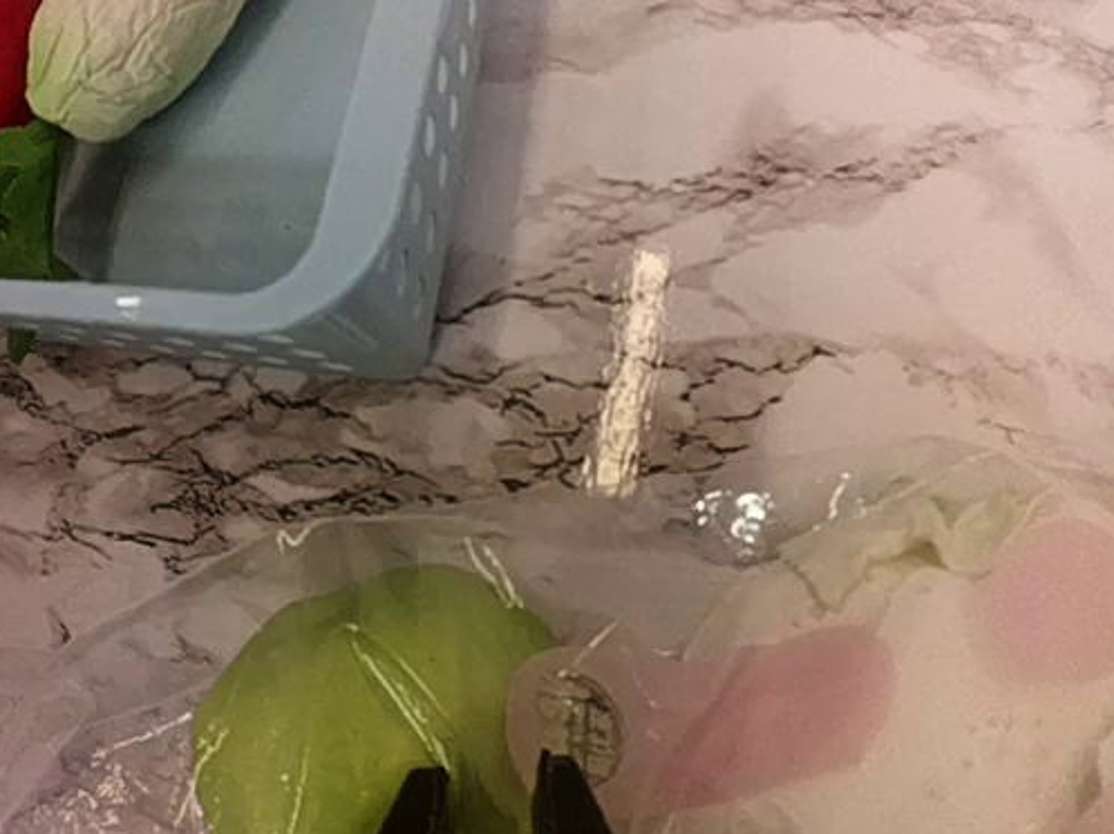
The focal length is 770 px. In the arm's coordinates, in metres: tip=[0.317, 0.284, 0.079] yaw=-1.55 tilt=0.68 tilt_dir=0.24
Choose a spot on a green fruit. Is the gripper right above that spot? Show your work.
Green fruit: at (379, 680)
Going straight down, the gripper lands at: (492, 786)
Offset right in the image ≈ -0.016 m
Offset up in the image ≈ 0.015 m
Image right, in the arm's axes = (cos(yaw), sin(yaw)) = (cos(-1.55), sin(-1.55)) = (0.021, -1.000)
Image up, in the arm's axes = (-sin(yaw), cos(yaw)) = (1.000, 0.021)
Move = offset right × image right + offset up × image up = -0.016 × (0.021, -1.000) + 0.015 × (1.000, 0.021) = (0.015, 0.016) m
Goal = tip + move = (0.317, 0.284) + (0.015, 0.016) = (0.332, 0.300) m
Length of the move = √(0.015² + 0.016²) = 0.022 m
Lined up (within 0.02 m)? 0.022 ≥ 0.02, so no
